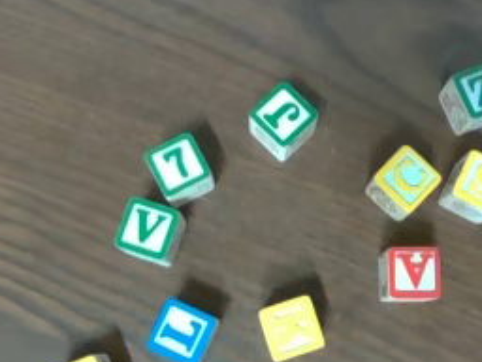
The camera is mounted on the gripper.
[INFO] the blue cube @ (x=185, y=327) real width: 30 mm
[INFO] the yellow-topped cube @ (x=290, y=321) - width: 30 mm
